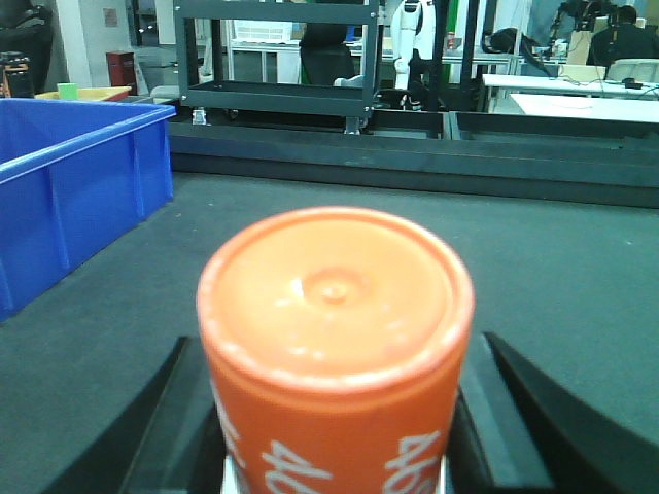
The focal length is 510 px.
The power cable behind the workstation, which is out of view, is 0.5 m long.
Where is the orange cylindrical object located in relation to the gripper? Between the two dark gripper fingers
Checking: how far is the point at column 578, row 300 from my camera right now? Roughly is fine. That's 65 centimeters.
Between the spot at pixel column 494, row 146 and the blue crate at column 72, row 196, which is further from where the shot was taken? Farther: the spot at pixel column 494, row 146
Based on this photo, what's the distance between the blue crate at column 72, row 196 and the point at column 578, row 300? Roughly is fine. I get 66 centimeters.
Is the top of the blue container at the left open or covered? Open
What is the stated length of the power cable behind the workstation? The power cable is stated to be 0.5 m long.
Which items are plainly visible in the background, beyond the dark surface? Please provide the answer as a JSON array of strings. ["dark metal frame", "white table", "white basket", "dark chair"]
